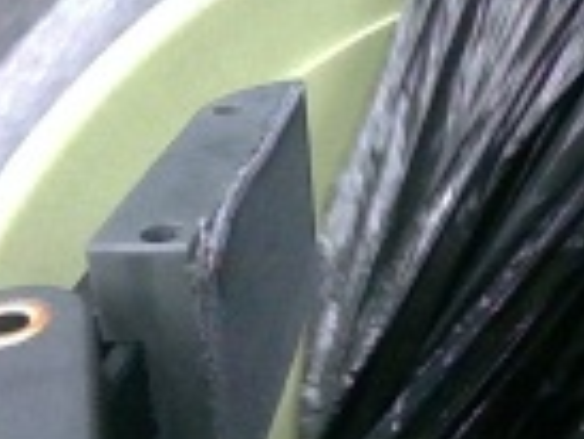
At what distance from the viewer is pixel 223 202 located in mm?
88

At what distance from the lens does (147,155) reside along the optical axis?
0.203 m

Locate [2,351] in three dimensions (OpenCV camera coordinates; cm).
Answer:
(-2.1, 1.0, 7.6)

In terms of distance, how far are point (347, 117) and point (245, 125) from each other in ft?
0.349

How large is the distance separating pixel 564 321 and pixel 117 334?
0.081 metres

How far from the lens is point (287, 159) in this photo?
10.6 centimetres

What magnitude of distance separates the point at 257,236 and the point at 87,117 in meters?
0.111

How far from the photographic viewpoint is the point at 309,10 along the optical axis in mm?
204

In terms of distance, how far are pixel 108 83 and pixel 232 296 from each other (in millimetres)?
121

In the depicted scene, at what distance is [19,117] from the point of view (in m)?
1.727

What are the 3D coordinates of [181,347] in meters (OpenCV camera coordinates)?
(-0.009, 0.011, 0.083)

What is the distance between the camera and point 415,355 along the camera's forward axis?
149mm

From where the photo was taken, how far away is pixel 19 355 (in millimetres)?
76

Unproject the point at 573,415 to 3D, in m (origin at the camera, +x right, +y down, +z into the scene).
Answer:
(0.045, 0.032, 0.143)

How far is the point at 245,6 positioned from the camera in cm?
20.2

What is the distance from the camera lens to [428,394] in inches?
5.81

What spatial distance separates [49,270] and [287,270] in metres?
0.099
